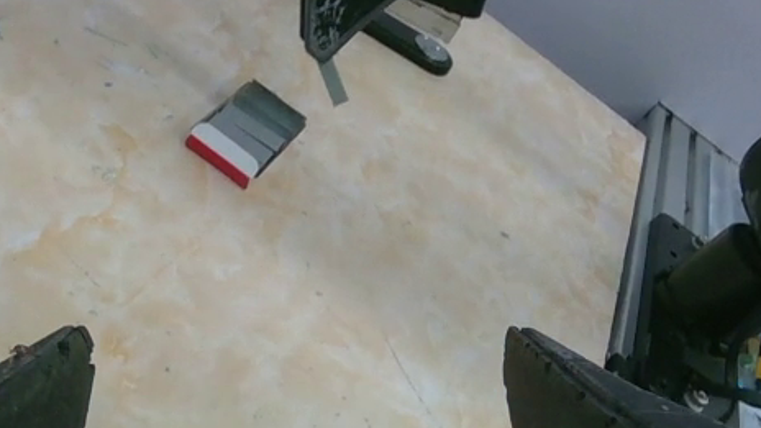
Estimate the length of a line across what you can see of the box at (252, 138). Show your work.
Actual size ~ 4.0 cm
Endpoints: (220, 108), (275, 159)
Size in pixels = sqrt((275 - 220)**2 + (159 - 108)**2) = 75 px
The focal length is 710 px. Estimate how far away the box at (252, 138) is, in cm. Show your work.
Depth = focal length * actual size / size in pixels = 710 * 4.0 / 75 = 37.9 cm
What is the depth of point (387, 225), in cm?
39.3
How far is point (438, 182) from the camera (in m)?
0.441
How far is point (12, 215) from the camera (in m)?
0.286
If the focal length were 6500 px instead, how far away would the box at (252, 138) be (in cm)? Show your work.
Depth = focal length * actual size / size in pixels = 6500 * 4.0 / 75 = 346.7 cm
